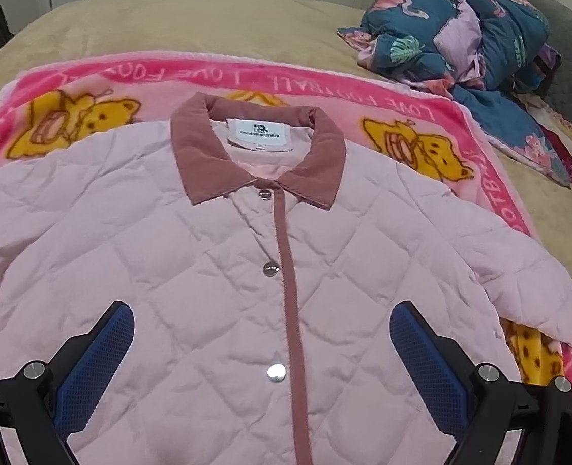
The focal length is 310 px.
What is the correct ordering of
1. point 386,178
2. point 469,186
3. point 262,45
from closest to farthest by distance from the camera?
point 386,178
point 469,186
point 262,45

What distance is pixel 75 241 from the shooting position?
261mm

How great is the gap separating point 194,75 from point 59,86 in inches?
10.60

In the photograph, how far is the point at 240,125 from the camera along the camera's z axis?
427mm

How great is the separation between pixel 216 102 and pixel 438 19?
2.588ft

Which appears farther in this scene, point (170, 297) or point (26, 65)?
point (26, 65)

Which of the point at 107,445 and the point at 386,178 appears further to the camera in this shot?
the point at 386,178

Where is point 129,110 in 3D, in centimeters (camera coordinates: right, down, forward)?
(-25.0, -19.8, 43.4)

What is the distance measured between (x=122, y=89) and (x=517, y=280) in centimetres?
68.5

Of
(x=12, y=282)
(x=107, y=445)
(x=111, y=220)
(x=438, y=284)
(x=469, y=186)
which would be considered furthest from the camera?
(x=469, y=186)

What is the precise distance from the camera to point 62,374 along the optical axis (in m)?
0.061

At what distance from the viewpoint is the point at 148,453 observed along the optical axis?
0.173 meters

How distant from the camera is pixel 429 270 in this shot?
33.0cm

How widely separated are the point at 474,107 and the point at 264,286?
30.79 inches

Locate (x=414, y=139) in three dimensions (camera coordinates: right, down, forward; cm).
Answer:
(24.6, -17.2, 54.2)

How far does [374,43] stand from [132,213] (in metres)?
0.742

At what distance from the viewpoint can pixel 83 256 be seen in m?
0.256

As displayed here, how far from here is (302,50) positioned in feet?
2.501

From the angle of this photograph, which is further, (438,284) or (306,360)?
(438,284)

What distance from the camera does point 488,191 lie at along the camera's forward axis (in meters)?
0.508

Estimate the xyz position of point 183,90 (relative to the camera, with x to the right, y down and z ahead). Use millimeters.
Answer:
(-176, -247, 486)

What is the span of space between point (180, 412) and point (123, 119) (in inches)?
16.59

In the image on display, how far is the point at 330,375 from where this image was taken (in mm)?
247
